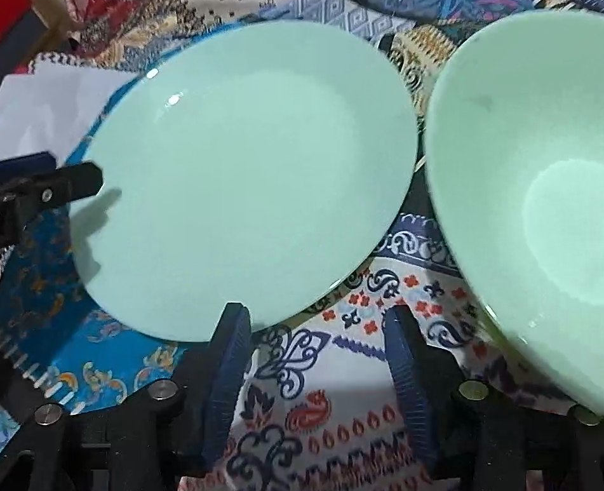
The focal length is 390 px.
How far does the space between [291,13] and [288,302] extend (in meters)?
0.189

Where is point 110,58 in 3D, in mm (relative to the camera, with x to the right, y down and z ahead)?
(-297, -280, 500)

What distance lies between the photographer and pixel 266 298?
0.148 m

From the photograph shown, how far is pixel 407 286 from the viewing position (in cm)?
13.3

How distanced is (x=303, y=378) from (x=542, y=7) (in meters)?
0.258

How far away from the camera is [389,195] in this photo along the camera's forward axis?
0.148 metres

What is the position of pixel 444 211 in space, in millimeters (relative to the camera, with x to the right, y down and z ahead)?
(33, -8, 87)

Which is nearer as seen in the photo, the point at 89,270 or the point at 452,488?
the point at 452,488

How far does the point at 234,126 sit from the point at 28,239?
153 mm

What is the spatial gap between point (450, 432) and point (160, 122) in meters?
0.216

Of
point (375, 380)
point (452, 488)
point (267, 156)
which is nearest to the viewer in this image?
point (452, 488)

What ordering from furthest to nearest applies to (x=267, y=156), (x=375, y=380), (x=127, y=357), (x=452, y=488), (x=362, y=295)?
(x=267, y=156), (x=127, y=357), (x=362, y=295), (x=375, y=380), (x=452, y=488)

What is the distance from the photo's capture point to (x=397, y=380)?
99mm

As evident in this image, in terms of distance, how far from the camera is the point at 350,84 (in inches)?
7.16

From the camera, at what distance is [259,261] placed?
0.162m

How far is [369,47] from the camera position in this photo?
179mm

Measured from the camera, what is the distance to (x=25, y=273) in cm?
19.8

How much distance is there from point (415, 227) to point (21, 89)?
0.721 metres

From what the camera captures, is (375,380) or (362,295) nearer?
(375,380)

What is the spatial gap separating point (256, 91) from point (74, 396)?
0.188 m

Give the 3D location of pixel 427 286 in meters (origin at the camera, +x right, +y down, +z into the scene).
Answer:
(0.043, 0.014, 0.130)

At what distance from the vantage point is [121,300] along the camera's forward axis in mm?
162

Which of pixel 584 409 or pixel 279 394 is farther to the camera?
pixel 279 394
